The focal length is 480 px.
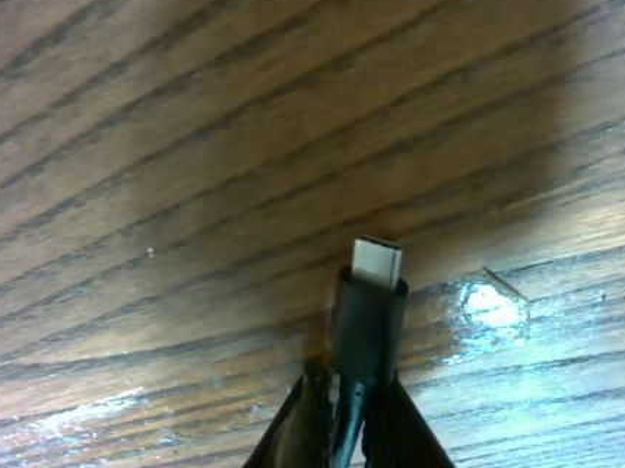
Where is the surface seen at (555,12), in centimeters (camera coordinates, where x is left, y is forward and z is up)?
(-3.3, 6.0, 3.0)

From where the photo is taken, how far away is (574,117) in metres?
0.07

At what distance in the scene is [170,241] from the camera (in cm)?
8.7

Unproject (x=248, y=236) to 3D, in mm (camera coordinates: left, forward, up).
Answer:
(11, 84, 0)

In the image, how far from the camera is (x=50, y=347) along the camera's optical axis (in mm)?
105

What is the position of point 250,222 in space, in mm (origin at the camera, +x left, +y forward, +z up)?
(10, 83, 2)

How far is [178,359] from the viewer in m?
0.10

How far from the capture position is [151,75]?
0.07 metres

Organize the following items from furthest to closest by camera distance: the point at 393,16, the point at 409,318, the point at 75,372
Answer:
the point at 75,372 > the point at 409,318 > the point at 393,16

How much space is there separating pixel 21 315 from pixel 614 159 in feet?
0.37

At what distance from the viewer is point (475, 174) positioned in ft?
0.24

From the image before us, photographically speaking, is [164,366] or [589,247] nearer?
[589,247]

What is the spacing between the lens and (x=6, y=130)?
0.08 meters

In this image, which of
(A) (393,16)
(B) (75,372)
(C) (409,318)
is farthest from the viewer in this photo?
(B) (75,372)

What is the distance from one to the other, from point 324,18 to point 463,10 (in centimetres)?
1.9

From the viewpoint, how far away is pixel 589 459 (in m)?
0.10

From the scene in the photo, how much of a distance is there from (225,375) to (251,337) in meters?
0.01

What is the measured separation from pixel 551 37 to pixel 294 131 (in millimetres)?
39

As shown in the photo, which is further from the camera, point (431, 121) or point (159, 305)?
point (159, 305)

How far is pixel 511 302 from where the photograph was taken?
0.08m

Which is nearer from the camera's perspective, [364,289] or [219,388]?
[364,289]

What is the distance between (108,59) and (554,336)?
88 millimetres
